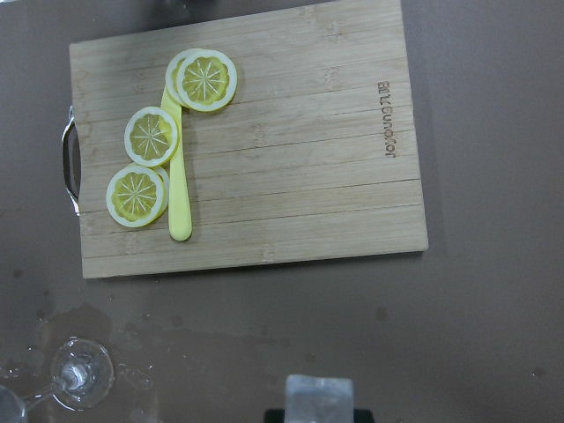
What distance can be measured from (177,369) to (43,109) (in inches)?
12.05

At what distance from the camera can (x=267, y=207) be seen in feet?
1.248

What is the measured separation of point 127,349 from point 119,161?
0.187 metres

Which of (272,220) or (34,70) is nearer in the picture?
(272,220)

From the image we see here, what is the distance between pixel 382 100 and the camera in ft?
1.218

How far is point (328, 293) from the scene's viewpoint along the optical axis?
0.384 meters

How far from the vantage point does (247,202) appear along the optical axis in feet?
1.256

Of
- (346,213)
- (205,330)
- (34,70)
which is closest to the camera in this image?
(346,213)

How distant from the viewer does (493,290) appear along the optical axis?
1.198 feet

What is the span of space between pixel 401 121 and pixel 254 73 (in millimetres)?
145

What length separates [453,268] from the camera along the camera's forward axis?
371 millimetres

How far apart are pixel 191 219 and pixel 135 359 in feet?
0.504

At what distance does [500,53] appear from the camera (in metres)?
0.375

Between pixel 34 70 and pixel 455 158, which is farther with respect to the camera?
pixel 34 70

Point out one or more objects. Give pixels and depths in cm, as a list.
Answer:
- cube [319, 397]: 14.9 cm

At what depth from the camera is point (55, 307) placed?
0.421 meters

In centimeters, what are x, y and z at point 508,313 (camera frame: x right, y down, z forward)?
(20.1, 9.2, 36.2)

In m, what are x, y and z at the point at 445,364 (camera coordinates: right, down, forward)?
(0.146, 0.139, 0.367)
